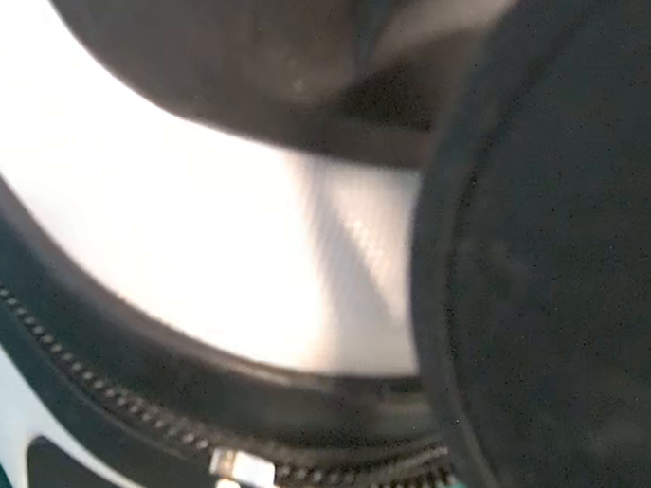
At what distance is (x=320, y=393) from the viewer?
7.4 cm

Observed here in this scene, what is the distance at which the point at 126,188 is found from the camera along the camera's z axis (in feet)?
0.227

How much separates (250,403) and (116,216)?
25mm

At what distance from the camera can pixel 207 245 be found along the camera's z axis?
69 millimetres

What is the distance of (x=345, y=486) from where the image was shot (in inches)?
3.26

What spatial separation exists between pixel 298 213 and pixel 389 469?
3.8cm

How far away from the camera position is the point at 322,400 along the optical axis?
7.4 centimetres

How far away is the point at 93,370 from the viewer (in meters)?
0.076

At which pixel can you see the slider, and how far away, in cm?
[245,480], 7.7 cm

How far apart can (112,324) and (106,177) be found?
16 millimetres

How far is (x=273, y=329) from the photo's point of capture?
7.1cm

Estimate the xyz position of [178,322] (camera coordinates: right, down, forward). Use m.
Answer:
(-0.018, 0.009, 0.072)

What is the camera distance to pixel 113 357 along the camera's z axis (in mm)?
74

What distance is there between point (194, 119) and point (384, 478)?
0.051 metres

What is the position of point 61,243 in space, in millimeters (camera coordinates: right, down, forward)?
(-33, 0, 74)
